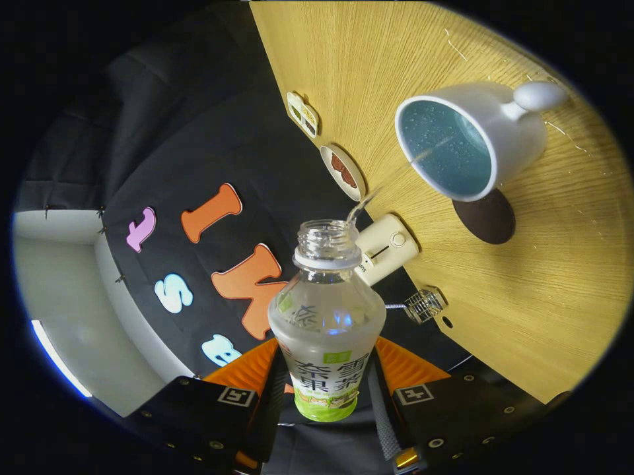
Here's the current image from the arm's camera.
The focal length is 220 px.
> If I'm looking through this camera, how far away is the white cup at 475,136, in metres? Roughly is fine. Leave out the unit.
0.12
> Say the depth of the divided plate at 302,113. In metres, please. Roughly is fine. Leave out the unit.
0.49
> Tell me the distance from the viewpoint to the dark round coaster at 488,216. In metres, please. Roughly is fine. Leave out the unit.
0.20
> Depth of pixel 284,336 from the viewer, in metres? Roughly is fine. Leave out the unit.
0.09
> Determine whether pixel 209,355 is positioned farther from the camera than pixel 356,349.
yep
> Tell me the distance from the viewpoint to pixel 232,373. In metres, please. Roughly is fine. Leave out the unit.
0.09
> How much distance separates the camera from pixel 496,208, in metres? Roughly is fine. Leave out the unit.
0.18
